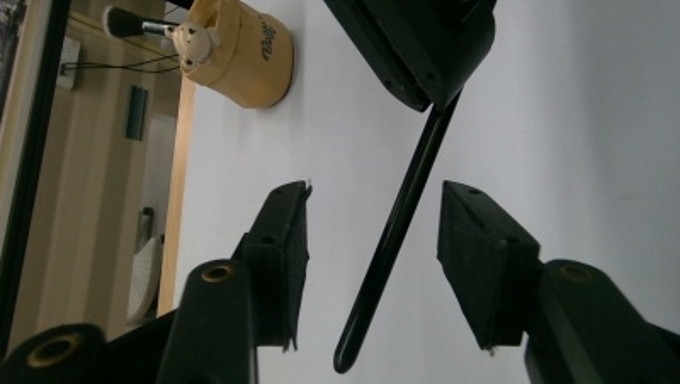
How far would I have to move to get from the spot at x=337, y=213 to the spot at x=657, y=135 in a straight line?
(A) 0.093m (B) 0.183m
B
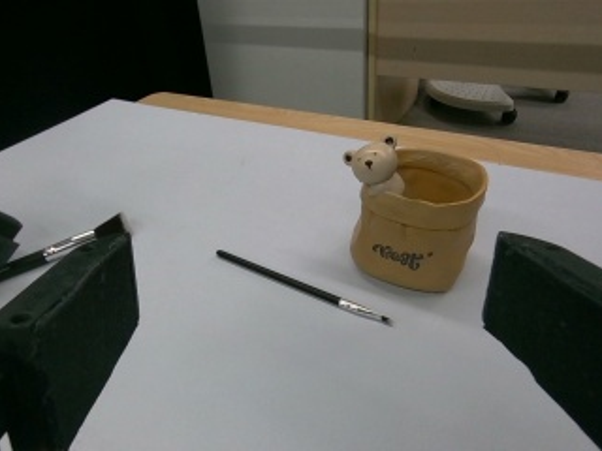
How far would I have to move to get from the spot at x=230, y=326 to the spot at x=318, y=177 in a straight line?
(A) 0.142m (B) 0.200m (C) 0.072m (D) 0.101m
B
